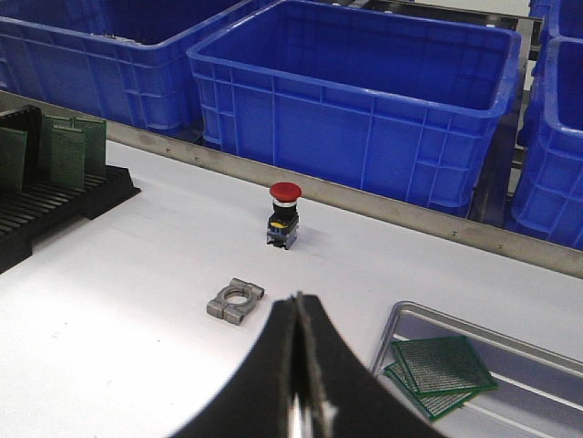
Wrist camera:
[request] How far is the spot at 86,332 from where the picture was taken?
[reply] 41.6 cm
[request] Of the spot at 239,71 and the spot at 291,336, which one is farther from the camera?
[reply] The spot at 239,71
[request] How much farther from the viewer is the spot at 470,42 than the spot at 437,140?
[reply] 17.6 cm
